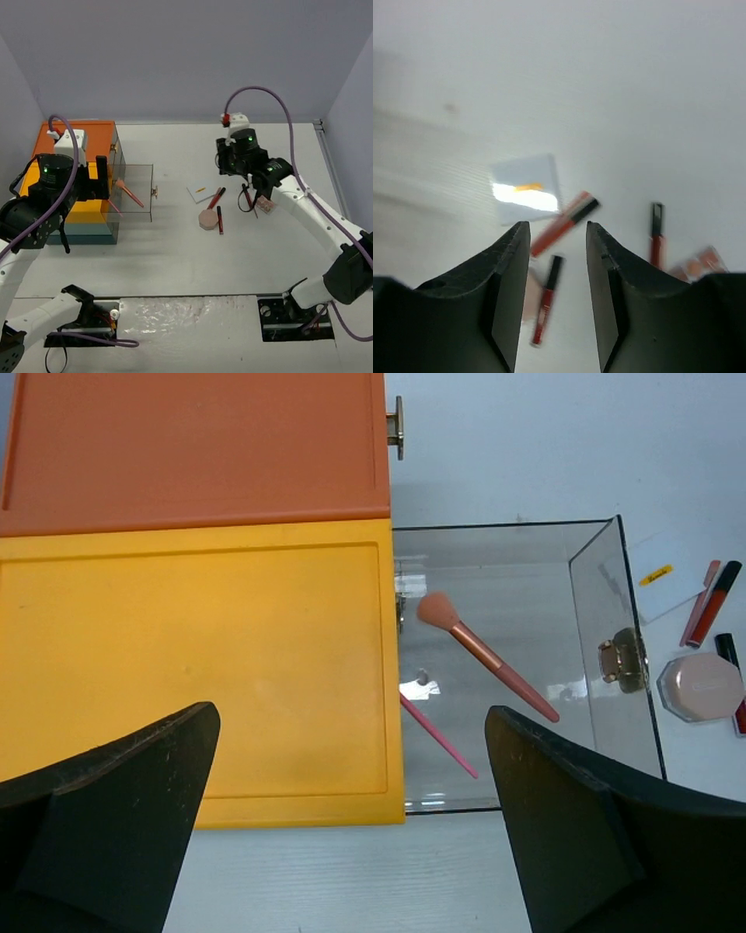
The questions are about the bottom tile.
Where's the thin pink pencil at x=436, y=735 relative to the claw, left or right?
The thin pink pencil at x=436, y=735? right.

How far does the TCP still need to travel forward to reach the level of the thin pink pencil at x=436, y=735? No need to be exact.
About 15 centimeters, forward only.

